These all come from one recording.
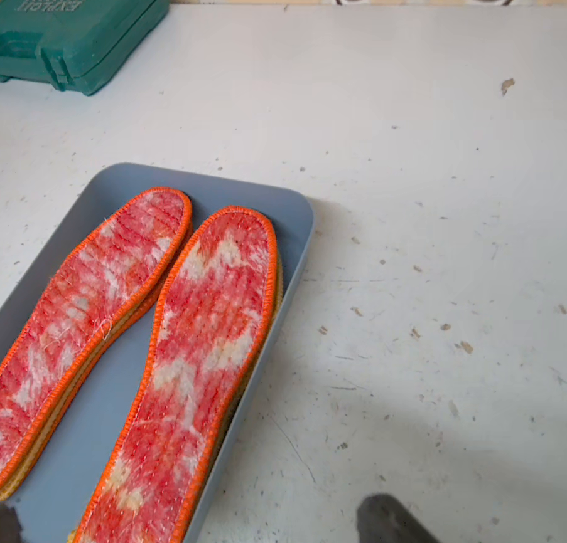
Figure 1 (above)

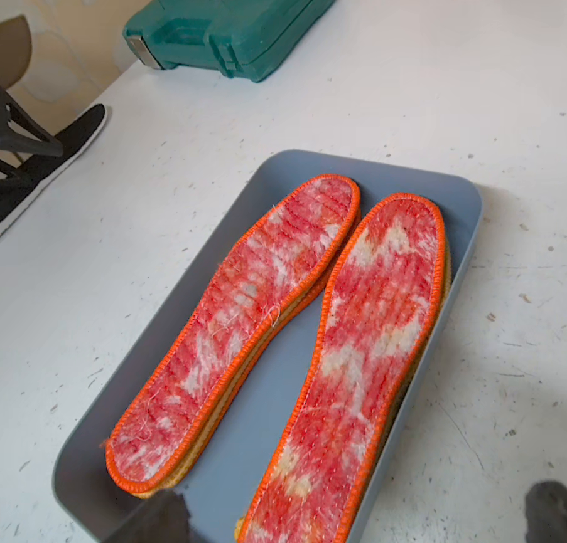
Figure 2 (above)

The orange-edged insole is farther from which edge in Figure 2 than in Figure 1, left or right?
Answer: Left
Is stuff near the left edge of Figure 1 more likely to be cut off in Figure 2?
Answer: No
